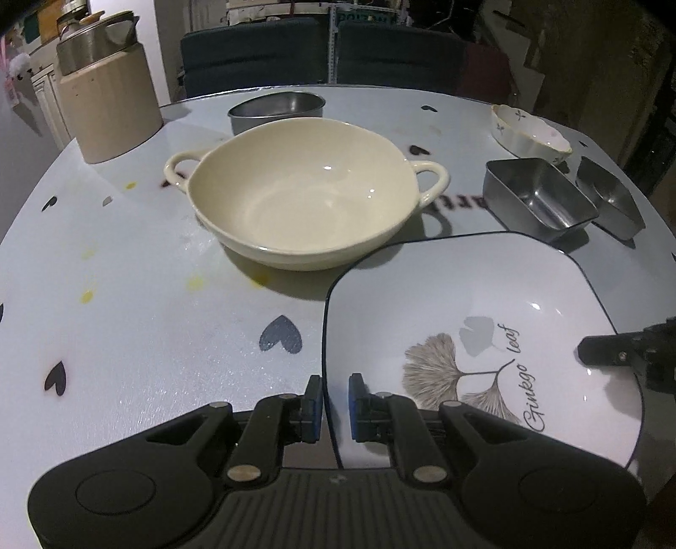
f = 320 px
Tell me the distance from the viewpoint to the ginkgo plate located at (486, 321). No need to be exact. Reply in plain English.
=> The depth of the ginkgo plate located at (486, 321) is 21 centimetres.
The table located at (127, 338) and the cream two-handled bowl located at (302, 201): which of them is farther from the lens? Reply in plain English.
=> Looking at the table located at (127, 338) and the cream two-handled bowl located at (302, 201), the one further back is the cream two-handled bowl.
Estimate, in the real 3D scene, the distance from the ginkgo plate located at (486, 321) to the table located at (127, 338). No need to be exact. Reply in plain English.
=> Measured in 3D, the distance from the ginkgo plate located at (486, 321) to the table located at (127, 338) is 27 centimetres.
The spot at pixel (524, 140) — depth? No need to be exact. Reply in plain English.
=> Along the camera's viewing axis, the spot at pixel (524, 140) is 36 centimetres out.
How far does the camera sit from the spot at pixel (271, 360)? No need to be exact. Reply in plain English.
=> In this image, the depth of the spot at pixel (271, 360) is roughly 21 centimetres.
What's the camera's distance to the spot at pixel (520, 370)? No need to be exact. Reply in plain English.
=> The spot at pixel (520, 370) has a depth from the camera of 19 centimetres.
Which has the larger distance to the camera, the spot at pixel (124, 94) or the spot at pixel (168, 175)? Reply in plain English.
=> Between the spot at pixel (124, 94) and the spot at pixel (168, 175), the greater distance from the camera belongs to the spot at pixel (124, 94).
